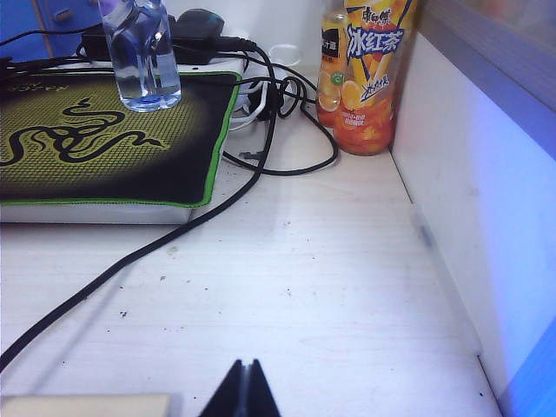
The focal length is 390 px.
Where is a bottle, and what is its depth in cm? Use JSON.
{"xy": [135, 23], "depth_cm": 32.9}
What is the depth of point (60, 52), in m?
0.488
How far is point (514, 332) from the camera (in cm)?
21.2
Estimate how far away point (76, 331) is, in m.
0.259
